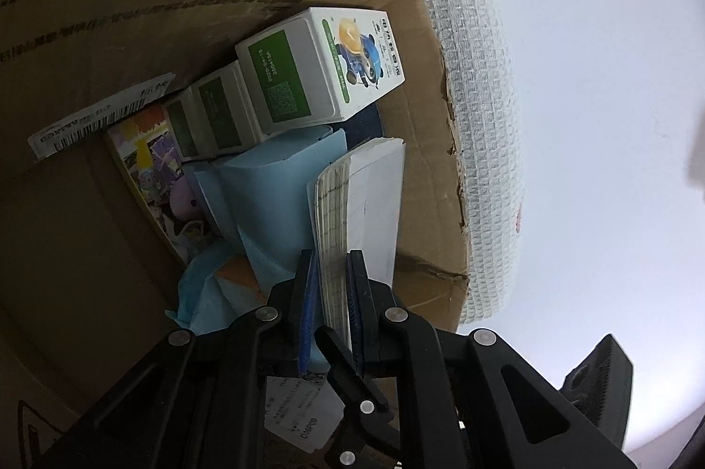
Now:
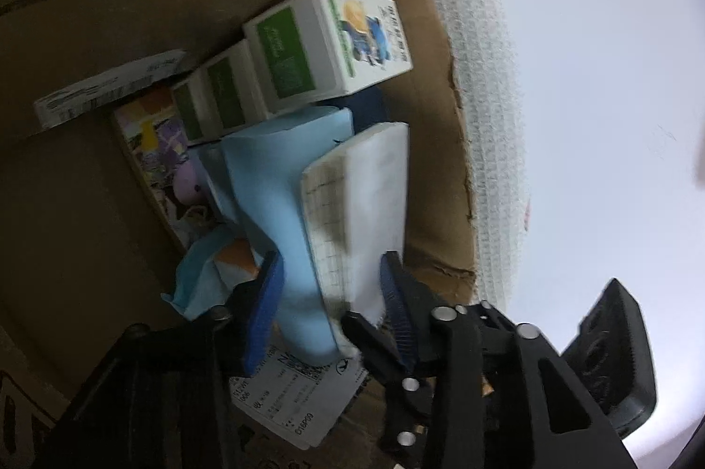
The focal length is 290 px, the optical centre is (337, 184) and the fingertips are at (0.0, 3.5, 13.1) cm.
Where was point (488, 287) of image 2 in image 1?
[481, 288]
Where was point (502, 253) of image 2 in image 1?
[494, 255]
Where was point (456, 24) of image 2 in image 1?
[449, 33]
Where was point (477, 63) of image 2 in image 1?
[470, 72]
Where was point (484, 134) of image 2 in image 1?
[477, 143]
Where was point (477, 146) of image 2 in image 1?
[469, 153]
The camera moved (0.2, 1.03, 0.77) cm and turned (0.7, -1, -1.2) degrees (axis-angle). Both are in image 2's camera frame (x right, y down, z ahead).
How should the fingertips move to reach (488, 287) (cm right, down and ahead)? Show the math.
Match in image 1: (481, 288)
Lens distortion: too large to triangulate
Depth by eye ≈ 26.0 cm
Right of the camera ≈ 15.8 cm
Down from the camera ≈ 10.8 cm
From the fingertips = (right, down, depth) - fingertips = (15.8, 10.8, 26.0) - (0.0, 3.5, 13.1) = (15.8, 7.3, 12.9) cm
Would closing now pinch that exact spot? no
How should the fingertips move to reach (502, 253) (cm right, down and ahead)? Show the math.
Match in image 1: (494, 255)
Lens distortion: significant, but it mostly cancels in the depth
Corrected for the turn = (494, 255) rotated by (-0.7, 1, 1.2) degrees = (500, 263)
Shift in y = 263 - 253 = 10 px
Pixels from centre = 263 - 184 = 79 px
Depth = (focal length · move down - pixels from centre · move ahead) / shift = (290 · 1.03 - 79 · 0.77) / 10 = (298.7 - 60.83) / 10 = 237.87 / 10 = 23.8 cm
Right of the camera ≈ 15.7 cm
Down from the camera ≈ 6.6 cm
From the fingertips = (right, down, depth) - fingertips = (15.7, 6.6, 23.8) - (0.0, 3.5, 13.1) = (15.7, 3.1, 10.7) cm
Would closing now pinch that exact spot? no
